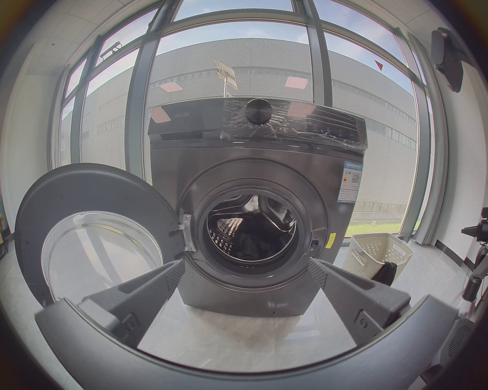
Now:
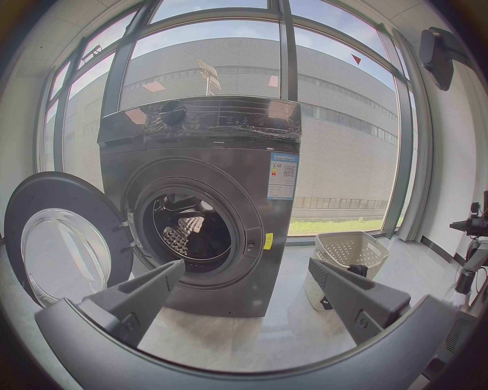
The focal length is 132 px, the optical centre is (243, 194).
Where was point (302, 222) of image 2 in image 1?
hidden
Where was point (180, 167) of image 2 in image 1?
[261, 168]
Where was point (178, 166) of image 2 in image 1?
[259, 167]
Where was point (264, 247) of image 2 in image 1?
[326, 246]
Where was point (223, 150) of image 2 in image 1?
[307, 155]
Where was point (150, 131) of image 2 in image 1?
[231, 128]
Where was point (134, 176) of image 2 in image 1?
[200, 175]
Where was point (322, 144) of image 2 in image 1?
hidden
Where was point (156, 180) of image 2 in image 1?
[229, 180]
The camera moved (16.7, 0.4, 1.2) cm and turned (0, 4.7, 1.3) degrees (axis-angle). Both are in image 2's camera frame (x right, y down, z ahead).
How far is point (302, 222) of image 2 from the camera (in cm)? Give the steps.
Same point in image 1: hidden, so can't triangulate
Depth by eye ≈ 104.9 cm
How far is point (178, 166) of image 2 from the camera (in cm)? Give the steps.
Same point in image 1: (259, 167)
Lens distortion: too large to triangulate
Depth by eye ≈ 29.6 cm
